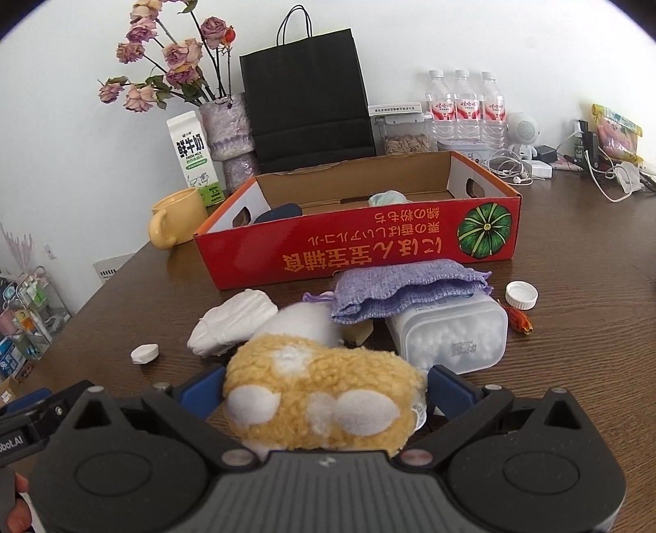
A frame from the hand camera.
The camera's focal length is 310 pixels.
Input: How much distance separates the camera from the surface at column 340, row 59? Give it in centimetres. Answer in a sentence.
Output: From the lens, the surface at column 340, row 59 is about 46.4 cm away.
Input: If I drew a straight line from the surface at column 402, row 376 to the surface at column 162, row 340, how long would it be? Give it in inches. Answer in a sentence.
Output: The vector from the surface at column 402, row 376 to the surface at column 162, row 340 has a length of 10.1 in.
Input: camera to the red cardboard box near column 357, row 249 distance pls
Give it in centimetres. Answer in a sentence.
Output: Relative to the camera, the red cardboard box near column 357, row 249 sits at a depth of 28.4 cm.
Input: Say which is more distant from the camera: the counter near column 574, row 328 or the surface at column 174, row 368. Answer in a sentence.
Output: Looking at the counter near column 574, row 328 and the surface at column 174, row 368, the one further back is the surface at column 174, row 368.
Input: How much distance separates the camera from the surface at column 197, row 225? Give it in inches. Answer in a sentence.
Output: In this image, the depth of the surface at column 197, row 225 is roughly 19.3 in.
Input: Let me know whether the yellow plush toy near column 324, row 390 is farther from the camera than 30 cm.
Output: No
